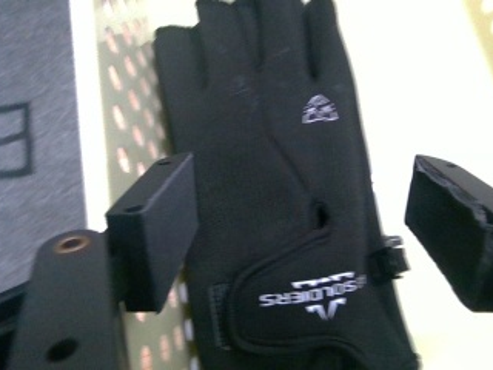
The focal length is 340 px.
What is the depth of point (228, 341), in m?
0.133
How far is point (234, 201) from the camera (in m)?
0.146
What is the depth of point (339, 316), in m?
0.138
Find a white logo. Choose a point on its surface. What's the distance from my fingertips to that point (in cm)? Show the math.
Where the fingertips would meet: pixel (311, 191), depth ~ 11.2 cm
White logo: pixel (319, 111), depth ~ 16.2 cm
Forward = object depth - fingertip depth = 16.2 - 11.2 = 5.0 cm
Right of the fingertips ~ 0.8 cm
Down from the fingertips ~ -3.7 cm
Straight-line distance = sqrt(forward**2 + right**2 + down**2) = sqrt(5.0**2 + 0.8**2 + (-3.7)**2) = 6.3 cm
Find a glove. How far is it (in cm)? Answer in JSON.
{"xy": [291, 312], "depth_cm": 13.6}
